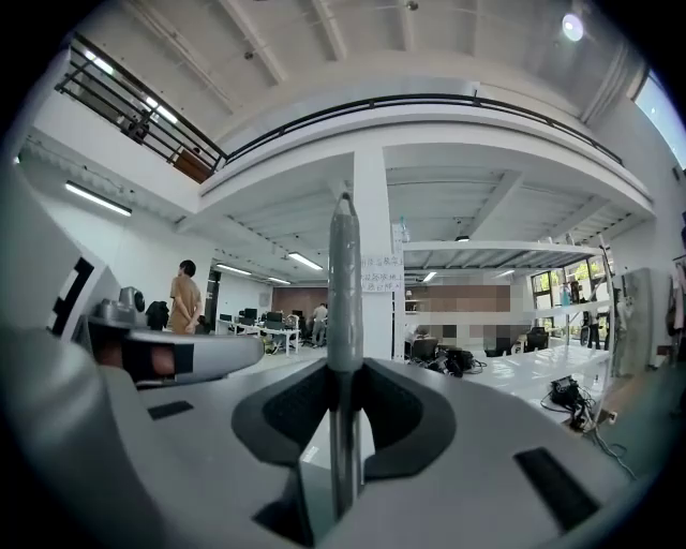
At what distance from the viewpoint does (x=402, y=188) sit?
171.0 centimetres

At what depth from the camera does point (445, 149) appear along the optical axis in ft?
2.977

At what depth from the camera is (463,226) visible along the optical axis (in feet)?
7.719

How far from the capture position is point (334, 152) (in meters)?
1.089

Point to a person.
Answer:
(184, 300)

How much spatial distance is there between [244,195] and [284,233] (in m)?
1.434

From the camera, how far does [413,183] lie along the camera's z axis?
5.296 ft

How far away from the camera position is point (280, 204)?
2030 millimetres

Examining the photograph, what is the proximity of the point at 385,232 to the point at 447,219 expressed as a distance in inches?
81.25

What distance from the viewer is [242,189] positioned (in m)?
1.381

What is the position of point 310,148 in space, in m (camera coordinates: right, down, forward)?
(-0.332, -1.146, 1.182)

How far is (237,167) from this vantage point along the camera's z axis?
4.501 feet

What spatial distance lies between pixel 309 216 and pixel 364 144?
1.519m

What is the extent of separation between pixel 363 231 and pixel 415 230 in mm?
2170

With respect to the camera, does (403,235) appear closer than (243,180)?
Yes

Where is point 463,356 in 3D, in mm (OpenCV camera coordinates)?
(782, 534, 882)

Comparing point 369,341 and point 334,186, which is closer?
point 369,341

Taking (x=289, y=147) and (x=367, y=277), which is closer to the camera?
(x=367, y=277)

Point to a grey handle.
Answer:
(345, 288)
